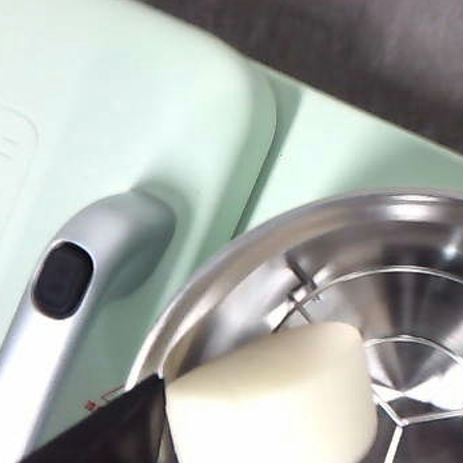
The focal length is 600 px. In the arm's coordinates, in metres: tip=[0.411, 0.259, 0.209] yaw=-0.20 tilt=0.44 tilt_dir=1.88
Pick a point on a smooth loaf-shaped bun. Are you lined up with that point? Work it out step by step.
Smooth loaf-shaped bun: pixel (276, 418)
Spot straight below the gripper: (350, 358)
Error right in the picture ≈ -0.017 m
Error up in the picture ≈ -0.014 m
Picture right, in the arm's axes = (cos(yaw), sin(yaw)) = (cos(-0.20), sin(-0.20)) = (0.980, -0.199)
Picture up, in the arm's axes = (-sin(yaw), cos(yaw)) = (0.199, 0.980)
Move = error right * picture right + error up * picture up = -0.017 * (0.980, -0.199) + (-0.014) * (0.199, 0.980) = (-0.019, -0.010) m
Goal = tip + move = (0.411, 0.259) + (-0.019, -0.010) = (0.392, 0.249) m
Distance to move = sqrt((-0.019)^2 + (-0.010)^2) = 0.021 m
Lined up (within 0.02 m)? 0.021 >= 0.02, so no
